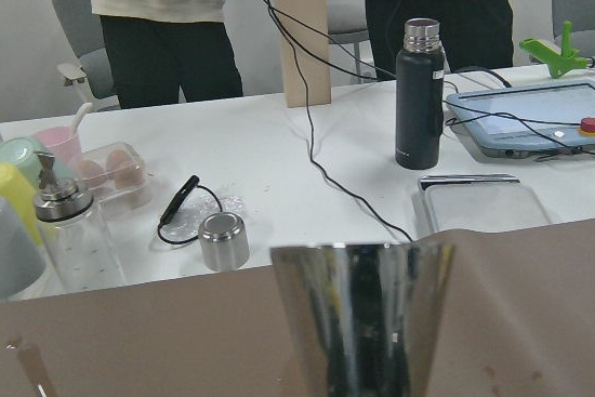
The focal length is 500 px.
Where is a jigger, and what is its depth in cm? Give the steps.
Location: (362, 302)
Endpoints: (291, 334), (437, 330)
Apparent size = √((437 - 291)² + (334 - 330)²) = 146 px
Physical size ≈ 4.3 cm
Distance = focal length × physical size / apparent size = 500 × 4.3 / 146 = 14.7 cm
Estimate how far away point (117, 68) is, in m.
1.492
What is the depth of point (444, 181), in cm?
71.7
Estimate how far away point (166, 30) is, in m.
1.467
